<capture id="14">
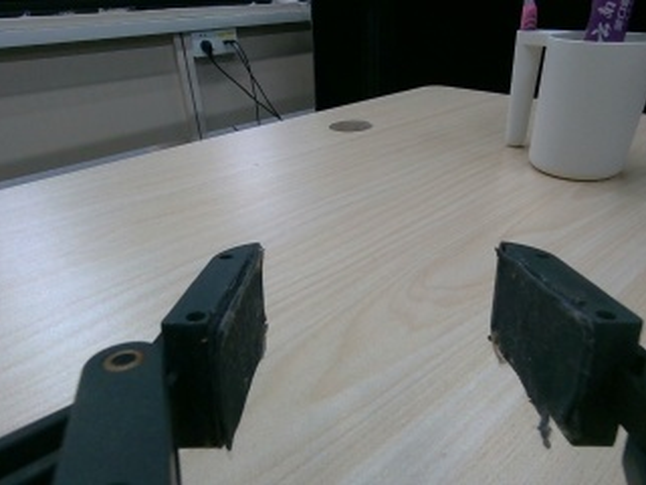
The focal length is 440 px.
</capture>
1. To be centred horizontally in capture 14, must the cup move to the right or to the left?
left
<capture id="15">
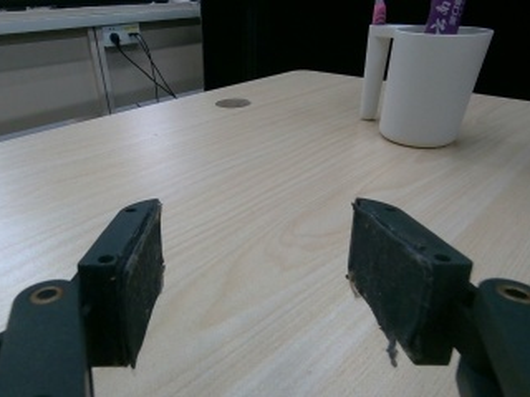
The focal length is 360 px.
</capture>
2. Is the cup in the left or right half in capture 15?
right
